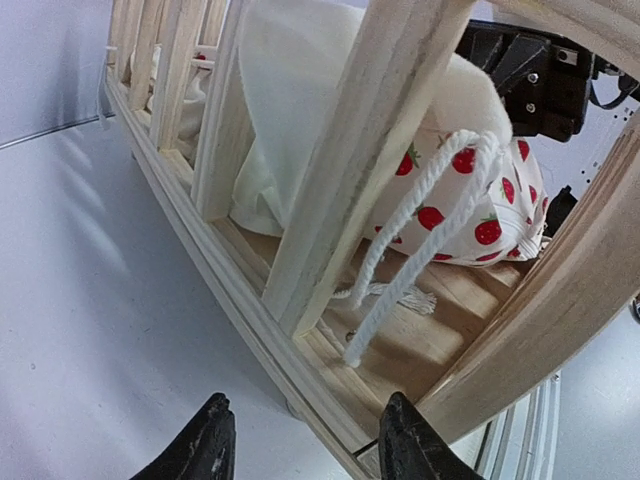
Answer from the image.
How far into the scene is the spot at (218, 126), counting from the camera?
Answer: 16.4 cm.
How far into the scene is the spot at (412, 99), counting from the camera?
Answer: 8.4 cm.
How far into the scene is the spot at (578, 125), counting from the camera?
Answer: 17.2 cm.
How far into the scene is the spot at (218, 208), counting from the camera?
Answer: 19.7 cm.
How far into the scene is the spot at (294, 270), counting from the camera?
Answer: 13.2 cm.
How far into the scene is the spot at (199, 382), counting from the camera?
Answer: 23.6 cm.
